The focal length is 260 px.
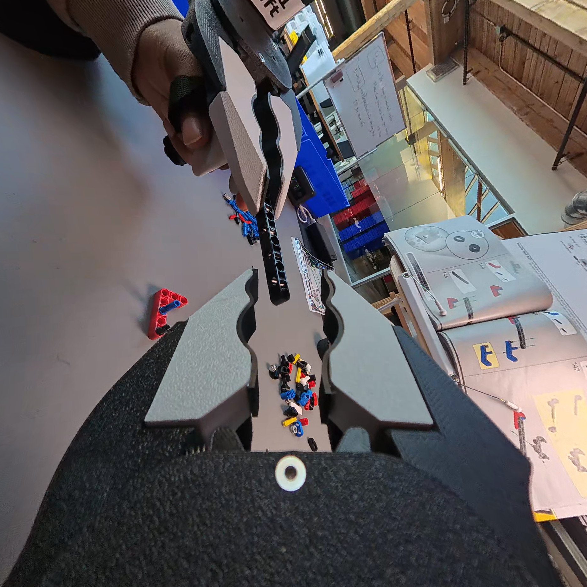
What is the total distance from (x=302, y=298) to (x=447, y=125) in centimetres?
560.6

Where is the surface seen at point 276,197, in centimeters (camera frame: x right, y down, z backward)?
(-1.1, -5.7, -15.3)

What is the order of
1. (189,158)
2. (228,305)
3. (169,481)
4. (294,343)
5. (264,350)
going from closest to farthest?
(169,481), (228,305), (189,158), (264,350), (294,343)

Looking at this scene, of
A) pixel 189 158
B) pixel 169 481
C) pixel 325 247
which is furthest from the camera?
pixel 325 247

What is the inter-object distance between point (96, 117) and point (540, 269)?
679 millimetres

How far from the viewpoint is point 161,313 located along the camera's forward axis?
0.595 feet

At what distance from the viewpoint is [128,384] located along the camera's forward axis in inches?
2.77

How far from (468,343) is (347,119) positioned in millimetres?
3090

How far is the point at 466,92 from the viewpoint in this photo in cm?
447.6

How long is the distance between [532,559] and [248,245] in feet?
1.118

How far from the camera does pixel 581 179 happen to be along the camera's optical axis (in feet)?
10.574

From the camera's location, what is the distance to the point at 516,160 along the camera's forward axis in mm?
3699

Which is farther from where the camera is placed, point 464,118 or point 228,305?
point 464,118

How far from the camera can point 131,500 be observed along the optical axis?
0.149 ft

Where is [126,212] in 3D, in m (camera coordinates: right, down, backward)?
(-0.131, -0.063, -0.200)

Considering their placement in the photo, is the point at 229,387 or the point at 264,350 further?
the point at 264,350

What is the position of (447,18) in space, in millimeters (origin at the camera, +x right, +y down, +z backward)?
(2622, -4700, -4415)

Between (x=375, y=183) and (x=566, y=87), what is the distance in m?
2.588

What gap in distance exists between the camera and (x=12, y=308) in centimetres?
12.1

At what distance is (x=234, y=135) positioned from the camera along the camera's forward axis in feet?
0.452

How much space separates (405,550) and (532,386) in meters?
0.478

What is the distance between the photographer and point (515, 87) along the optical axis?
402.6cm
